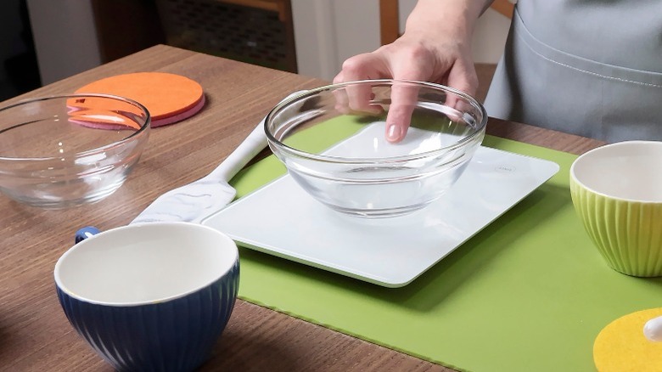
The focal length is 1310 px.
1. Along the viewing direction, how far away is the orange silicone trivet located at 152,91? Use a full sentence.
In camera coordinates, the orange silicone trivet located at 152,91 has a depth of 119.0 cm.
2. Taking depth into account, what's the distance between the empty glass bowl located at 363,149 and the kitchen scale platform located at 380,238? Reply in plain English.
Straight-line distance, the empty glass bowl located at 363,149 to the kitchen scale platform located at 380,238: 14.6 cm.
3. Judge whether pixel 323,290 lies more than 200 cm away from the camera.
nope
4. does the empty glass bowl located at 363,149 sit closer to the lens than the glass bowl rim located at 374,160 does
nope
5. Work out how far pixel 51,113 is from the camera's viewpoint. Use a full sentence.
Looking through the camera, pixel 51,113 is about 112.4 cm away.
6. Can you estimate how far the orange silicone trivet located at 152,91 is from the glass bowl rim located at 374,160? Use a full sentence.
The Euclidean distance from the glass bowl rim located at 374,160 to the orange silicone trivet located at 152,91 measures 38.1 cm.
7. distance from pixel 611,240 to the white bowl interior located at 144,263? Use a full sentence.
A straight line from pixel 611,240 to the white bowl interior located at 144,263 would be 29.8 cm long.
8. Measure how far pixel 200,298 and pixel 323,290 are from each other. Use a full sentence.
In the real scene, pixel 200,298 and pixel 323,290 are separated by 12.6 cm, point to point.
